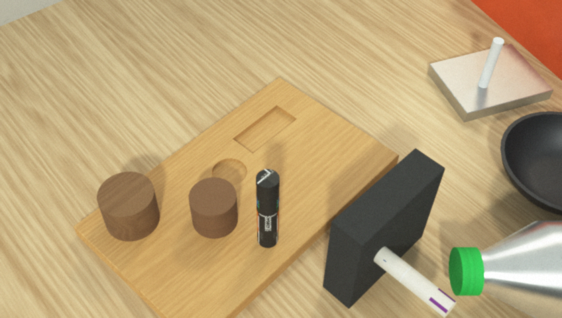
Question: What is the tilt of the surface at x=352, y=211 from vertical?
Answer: 90°

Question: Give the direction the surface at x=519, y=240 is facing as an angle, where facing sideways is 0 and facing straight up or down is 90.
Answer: 53°

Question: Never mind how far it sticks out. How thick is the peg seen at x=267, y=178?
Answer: 0.014 metres

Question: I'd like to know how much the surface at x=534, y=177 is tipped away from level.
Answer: 0°

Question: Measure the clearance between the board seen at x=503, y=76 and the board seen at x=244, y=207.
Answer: 0.075 metres

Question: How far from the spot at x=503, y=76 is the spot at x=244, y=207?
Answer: 0.256 metres

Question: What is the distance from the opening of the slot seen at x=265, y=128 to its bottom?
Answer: 0.004 metres

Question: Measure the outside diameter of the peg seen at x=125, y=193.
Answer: 0.037 metres

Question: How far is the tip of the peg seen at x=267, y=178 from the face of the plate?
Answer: 0.067 metres

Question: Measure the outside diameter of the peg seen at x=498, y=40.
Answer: 0.008 metres

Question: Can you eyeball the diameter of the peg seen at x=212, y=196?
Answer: 0.032 metres

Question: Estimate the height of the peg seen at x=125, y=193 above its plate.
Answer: 0.029 metres

